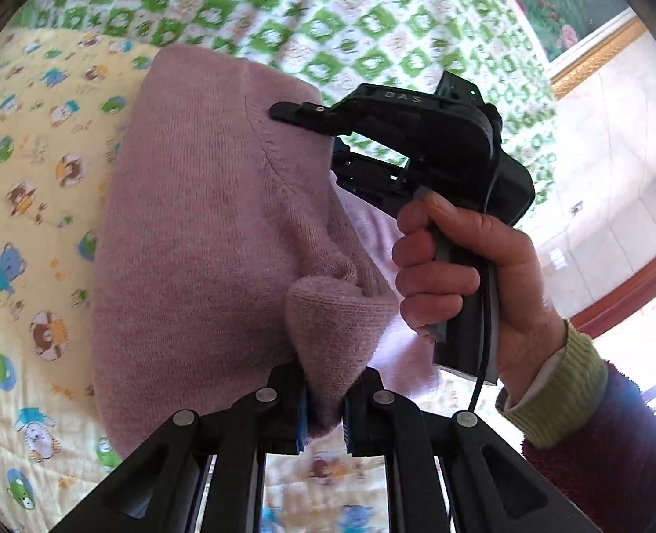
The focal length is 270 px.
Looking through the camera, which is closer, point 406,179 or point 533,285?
point 533,285

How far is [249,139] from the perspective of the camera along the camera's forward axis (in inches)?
5.58

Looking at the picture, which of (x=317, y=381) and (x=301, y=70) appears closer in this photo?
(x=317, y=381)

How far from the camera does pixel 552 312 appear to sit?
0.402ft

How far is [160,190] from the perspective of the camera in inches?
4.37

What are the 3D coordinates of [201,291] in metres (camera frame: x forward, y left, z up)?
(0.109, 0.056, -0.011)

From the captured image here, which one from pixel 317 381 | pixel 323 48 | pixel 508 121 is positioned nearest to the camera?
pixel 317 381

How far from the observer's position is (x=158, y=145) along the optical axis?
0.376 feet

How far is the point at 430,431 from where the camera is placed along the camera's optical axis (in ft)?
0.20

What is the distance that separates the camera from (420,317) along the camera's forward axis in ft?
0.43

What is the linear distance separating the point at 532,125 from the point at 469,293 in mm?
584

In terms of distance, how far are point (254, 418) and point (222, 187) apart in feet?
0.36

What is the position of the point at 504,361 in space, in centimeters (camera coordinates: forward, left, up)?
(12.7, -10.4, -5.5)

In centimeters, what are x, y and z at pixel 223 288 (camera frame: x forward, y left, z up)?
(11.3, 4.6, -1.0)

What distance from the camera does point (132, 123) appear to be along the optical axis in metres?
0.11

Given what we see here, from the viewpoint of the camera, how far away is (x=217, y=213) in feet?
0.40

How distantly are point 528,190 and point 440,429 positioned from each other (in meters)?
0.12

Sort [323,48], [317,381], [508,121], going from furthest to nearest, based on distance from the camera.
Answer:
[508,121]
[323,48]
[317,381]

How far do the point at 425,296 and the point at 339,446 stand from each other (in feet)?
0.51

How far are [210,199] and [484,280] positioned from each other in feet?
0.49

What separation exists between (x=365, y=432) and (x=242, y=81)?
0.21 meters

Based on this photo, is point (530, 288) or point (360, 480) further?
point (360, 480)

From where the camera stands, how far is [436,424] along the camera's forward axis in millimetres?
63
